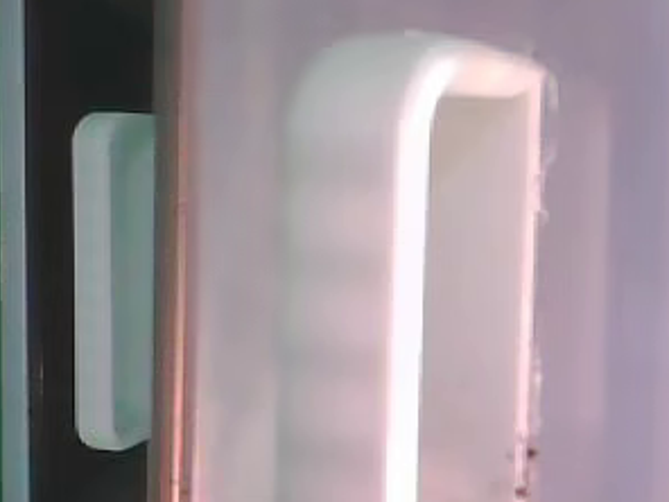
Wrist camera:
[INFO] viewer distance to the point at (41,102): 372 millimeters
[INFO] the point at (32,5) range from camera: 375 millimeters
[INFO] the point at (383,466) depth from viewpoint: 90 millimeters
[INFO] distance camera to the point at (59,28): 367 millimeters
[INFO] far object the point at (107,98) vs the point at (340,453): The point at (107,98)
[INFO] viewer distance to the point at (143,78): 350 millimeters
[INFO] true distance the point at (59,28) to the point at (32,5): 16 millimeters
